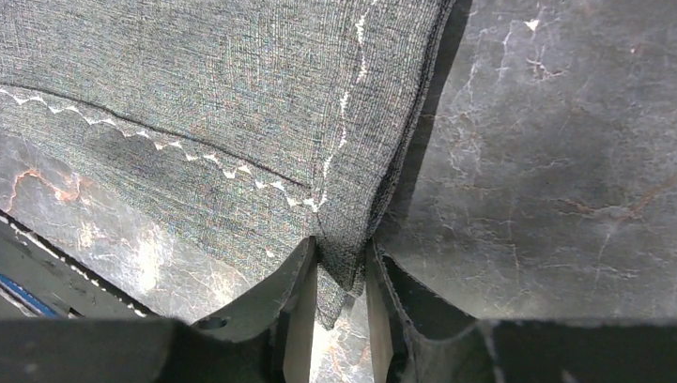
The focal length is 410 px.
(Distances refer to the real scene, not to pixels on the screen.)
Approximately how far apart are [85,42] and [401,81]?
14.9 cm

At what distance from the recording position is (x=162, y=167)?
0.184m

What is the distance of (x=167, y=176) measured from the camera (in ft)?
0.607

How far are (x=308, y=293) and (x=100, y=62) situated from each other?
0.494ft

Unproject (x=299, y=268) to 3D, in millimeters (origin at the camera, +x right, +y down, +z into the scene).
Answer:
(-11, 21, 110)

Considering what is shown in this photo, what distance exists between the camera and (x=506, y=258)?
0.131 metres

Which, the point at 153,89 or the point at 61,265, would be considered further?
the point at 61,265

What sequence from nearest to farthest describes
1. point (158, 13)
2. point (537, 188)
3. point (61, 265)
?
1. point (537, 188)
2. point (158, 13)
3. point (61, 265)

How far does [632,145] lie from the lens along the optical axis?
106 mm

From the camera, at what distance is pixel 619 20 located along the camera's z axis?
0.329ft

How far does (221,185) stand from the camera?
17.1 cm

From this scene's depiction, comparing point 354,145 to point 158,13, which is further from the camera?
point 158,13

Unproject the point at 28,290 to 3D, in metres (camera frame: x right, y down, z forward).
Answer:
(-0.236, 0.076, 0.309)

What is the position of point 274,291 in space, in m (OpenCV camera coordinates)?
(-0.015, 0.023, 0.092)

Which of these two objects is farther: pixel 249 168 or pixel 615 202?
pixel 249 168

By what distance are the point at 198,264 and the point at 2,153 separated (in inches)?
6.69

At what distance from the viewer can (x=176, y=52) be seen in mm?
163

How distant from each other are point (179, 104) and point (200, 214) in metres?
0.048

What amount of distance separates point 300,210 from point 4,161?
0.769 ft

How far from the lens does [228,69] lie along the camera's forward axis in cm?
15.4

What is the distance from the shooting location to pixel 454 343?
0.040m

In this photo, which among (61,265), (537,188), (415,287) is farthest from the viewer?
(61,265)

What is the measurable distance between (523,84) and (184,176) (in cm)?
13.9
